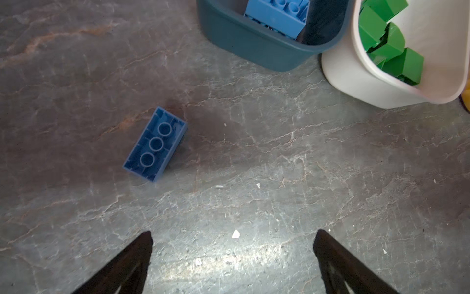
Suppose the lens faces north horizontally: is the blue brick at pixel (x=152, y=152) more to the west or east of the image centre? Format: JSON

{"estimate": "west"}

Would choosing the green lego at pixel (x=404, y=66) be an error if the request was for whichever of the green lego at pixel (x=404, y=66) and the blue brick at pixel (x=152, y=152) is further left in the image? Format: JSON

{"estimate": "yes"}

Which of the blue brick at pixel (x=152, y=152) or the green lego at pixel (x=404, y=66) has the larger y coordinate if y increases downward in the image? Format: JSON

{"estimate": "the blue brick"}

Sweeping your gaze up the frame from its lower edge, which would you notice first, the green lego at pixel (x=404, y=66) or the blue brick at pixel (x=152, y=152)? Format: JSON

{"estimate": "the blue brick"}

